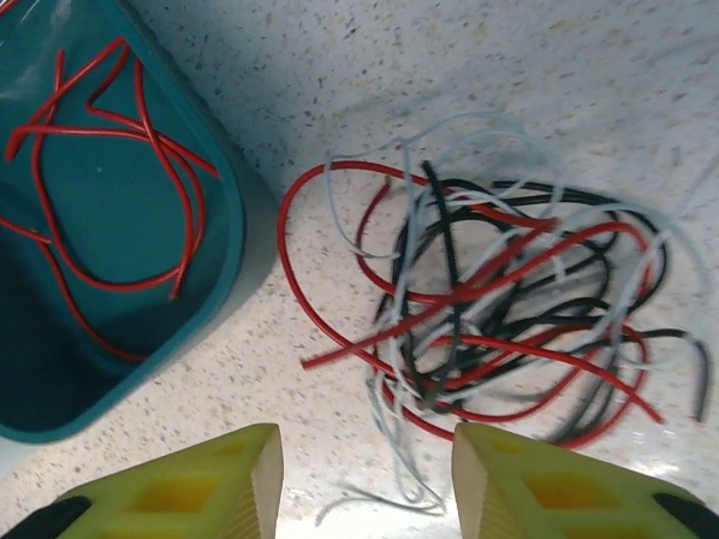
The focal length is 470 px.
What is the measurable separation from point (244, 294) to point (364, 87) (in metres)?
0.111

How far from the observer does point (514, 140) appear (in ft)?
0.677

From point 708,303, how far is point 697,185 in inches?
1.90

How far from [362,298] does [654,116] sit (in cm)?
14.7

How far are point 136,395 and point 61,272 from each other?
0.081 meters

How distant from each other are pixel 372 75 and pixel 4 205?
22.3 centimetres

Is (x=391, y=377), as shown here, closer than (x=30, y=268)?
Yes

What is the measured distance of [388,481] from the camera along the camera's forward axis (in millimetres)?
225

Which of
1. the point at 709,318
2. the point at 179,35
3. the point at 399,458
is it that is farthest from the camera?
the point at 179,35

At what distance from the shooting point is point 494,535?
0.219ft

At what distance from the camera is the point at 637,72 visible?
0.193 metres

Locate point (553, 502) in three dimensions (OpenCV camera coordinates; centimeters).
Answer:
(3.0, 3.7, 7.3)

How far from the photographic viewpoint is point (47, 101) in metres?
0.252

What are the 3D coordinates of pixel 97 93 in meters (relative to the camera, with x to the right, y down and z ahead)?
(-0.140, -0.094, 0.250)

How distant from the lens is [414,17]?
0.215m

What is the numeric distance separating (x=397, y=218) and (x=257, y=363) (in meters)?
0.102

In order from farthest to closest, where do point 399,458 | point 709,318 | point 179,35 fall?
1. point 179,35
2. point 399,458
3. point 709,318

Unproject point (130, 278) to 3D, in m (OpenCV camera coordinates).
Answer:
(-0.123, 0.005, 0.252)

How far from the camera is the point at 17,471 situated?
0.917 ft

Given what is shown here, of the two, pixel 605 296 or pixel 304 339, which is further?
pixel 304 339

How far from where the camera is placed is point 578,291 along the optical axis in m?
0.202

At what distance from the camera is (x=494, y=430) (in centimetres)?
8.5

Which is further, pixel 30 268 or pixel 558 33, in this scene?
pixel 30 268
